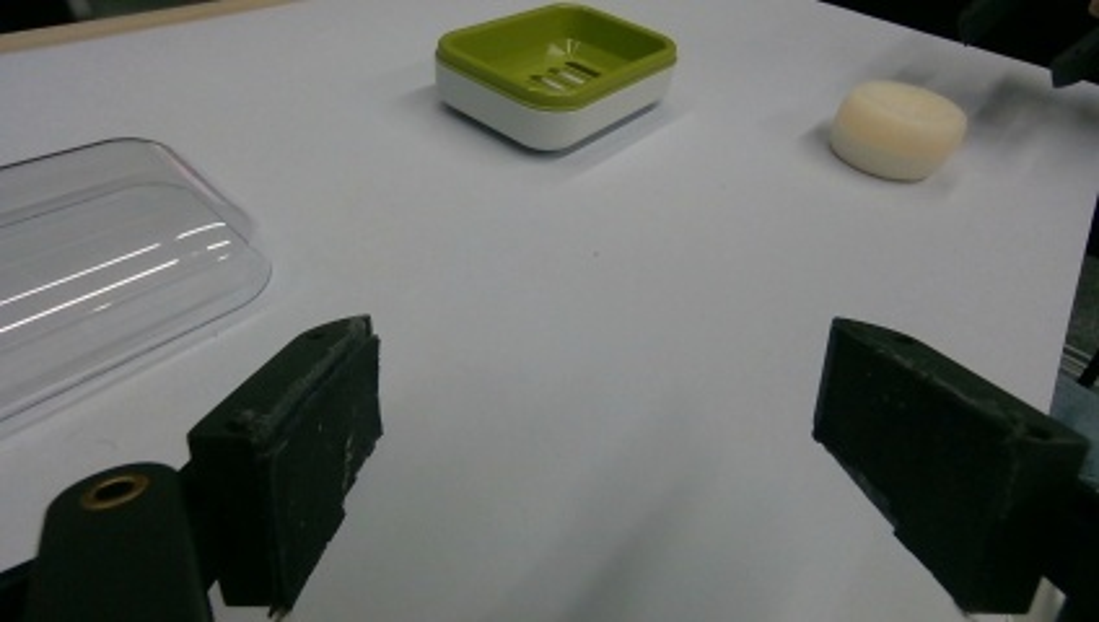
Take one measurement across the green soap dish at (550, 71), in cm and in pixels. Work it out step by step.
True span ≈ 13.8 cm
Edge pixels: (448, 105), (673, 45)
Span in pixels = √((673 − 448)² + (105 − 45)²) = 233 px
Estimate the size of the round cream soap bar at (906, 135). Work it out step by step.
True span ≈ 6.3 cm
Edge pixels: (844, 104), (948, 156)
Span in pixels = √((948 − 844)² + (156 − 104)²) = 116 px
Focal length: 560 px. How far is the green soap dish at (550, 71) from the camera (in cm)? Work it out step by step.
Depth = focal length × true span / span in pixels = 560 × 13.8 / 233 = 33.2 cm
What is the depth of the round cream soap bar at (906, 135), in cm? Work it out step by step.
Depth = focal length × true span / span in pixels = 560 × 6.3 / 116 = 30.4 cm
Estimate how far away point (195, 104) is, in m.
0.296
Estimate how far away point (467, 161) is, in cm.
29.0
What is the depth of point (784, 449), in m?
0.192
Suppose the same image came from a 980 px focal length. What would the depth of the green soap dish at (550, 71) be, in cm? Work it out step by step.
Depth = focal length × true span / span in pixels = 980 × 13.8 / 233 = 58.0 cm
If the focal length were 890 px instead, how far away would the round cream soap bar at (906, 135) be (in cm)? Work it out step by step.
Depth = focal length × true span / span in pixels = 890 × 6.3 / 116 = 48.3 cm
